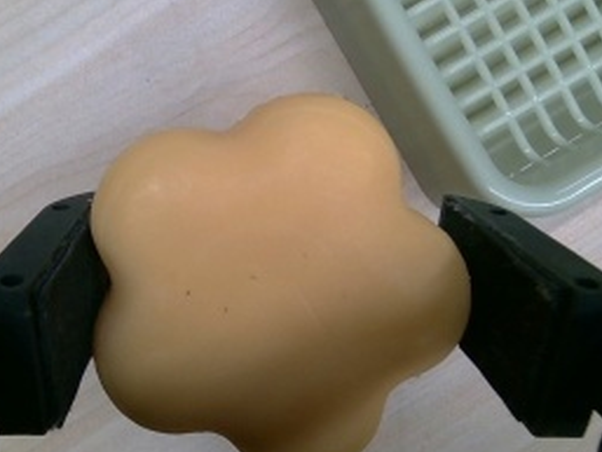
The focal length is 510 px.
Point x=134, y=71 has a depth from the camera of 15.6 centimeters.
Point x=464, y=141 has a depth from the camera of 13.8 centimeters.
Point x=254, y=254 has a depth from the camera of 7.9 centimeters.
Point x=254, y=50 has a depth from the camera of 16.1 centimeters.
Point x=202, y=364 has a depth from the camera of 7.7 centimeters.
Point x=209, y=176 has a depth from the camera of 7.9 centimeters.
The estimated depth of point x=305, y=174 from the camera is 8.0 centimeters.
